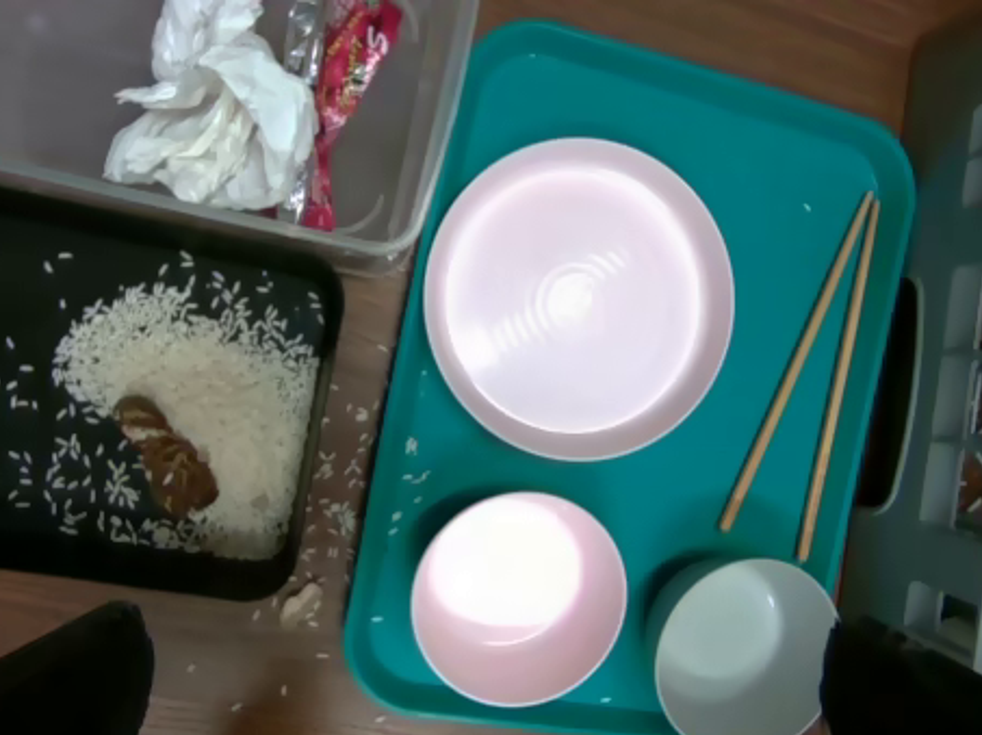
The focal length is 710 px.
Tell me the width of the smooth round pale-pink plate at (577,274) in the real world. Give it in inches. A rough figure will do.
7
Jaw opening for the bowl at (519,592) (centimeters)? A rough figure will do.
12
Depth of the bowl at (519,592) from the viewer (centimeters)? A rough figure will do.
43
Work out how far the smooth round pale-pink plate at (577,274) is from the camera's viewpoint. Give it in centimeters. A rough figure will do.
42
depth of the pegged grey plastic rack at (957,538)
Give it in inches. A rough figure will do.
16
